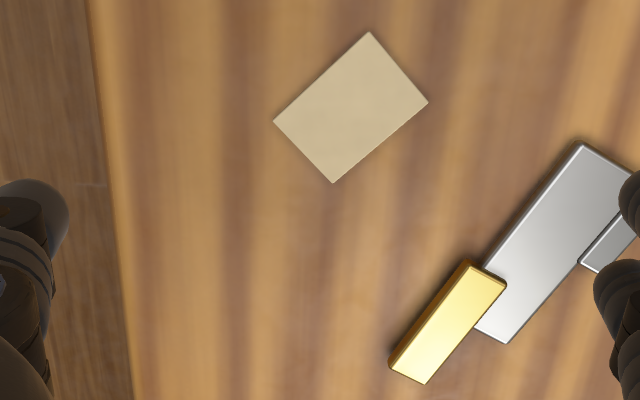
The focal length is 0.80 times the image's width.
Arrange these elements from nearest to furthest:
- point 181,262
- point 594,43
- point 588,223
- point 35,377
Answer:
point 35,377 → point 594,43 → point 588,223 → point 181,262

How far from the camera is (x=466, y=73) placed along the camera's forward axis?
0.889 feet

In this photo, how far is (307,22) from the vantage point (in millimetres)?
264

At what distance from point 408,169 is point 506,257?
79 millimetres

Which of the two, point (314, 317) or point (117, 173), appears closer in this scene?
point (117, 173)

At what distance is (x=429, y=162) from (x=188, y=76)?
141 millimetres

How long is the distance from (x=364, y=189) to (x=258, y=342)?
0.421 feet

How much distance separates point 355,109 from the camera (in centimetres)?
27.7

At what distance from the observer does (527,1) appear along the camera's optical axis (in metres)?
0.257

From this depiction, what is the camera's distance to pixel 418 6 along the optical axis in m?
0.259

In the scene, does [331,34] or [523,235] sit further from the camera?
[523,235]

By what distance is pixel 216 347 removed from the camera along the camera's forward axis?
34.3 centimetres

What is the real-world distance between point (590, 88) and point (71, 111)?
1.240 meters

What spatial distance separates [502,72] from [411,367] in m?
0.188

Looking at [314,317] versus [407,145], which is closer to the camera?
[407,145]

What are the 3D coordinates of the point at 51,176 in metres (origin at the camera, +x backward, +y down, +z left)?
(-1.314, -0.060, 0.688)

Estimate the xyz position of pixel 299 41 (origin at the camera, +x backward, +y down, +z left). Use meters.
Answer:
(-0.268, -0.083, 0.011)

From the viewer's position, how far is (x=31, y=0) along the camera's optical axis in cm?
115.5

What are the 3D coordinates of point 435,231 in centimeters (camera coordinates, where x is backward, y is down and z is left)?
(-30.6, 1.9, -6.9)

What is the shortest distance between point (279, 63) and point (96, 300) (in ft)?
4.513

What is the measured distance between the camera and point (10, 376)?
75mm

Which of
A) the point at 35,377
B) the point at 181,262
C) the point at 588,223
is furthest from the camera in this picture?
the point at 181,262

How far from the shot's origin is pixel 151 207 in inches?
12.04
